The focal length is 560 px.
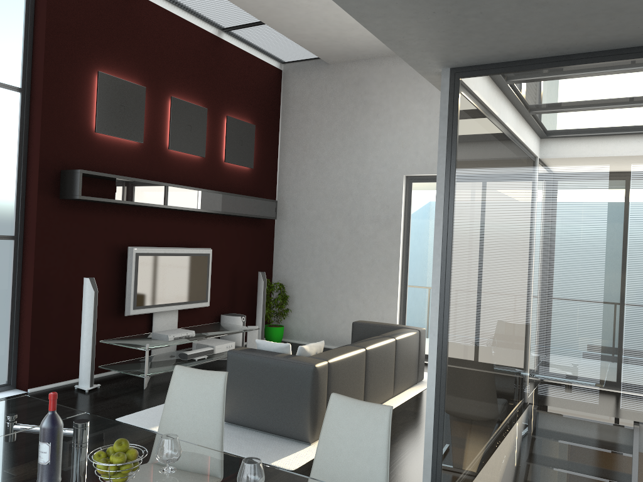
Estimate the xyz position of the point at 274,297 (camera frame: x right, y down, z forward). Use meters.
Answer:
(-0.79, 0.95, 9.29)

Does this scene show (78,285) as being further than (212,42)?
No

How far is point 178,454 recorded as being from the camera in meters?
2.15

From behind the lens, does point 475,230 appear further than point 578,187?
Yes

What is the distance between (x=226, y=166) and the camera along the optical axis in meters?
8.18

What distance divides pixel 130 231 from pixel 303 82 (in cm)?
401

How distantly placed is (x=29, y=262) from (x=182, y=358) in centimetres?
204

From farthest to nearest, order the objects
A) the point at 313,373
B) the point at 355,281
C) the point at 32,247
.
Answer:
the point at 355,281
the point at 32,247
the point at 313,373

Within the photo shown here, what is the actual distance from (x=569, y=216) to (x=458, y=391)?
114 centimetres

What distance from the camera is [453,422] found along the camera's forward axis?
3.18 meters

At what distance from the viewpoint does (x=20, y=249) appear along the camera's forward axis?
5.70m

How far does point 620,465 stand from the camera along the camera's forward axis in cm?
277

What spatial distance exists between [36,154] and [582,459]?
5.46m

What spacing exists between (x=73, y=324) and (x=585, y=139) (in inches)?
210

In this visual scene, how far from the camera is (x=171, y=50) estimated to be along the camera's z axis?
7.13 meters

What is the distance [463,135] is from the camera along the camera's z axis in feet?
10.5

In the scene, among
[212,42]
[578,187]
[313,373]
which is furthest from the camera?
[212,42]

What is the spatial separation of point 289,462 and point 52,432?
2.47m

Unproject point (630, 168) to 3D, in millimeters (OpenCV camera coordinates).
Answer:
(1542, -362, 2777)

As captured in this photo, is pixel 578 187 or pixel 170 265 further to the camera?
pixel 170 265

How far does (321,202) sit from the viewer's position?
8885 millimetres

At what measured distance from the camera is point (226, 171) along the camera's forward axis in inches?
322

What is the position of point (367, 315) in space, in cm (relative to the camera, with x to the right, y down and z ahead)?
(69, 113, 844)
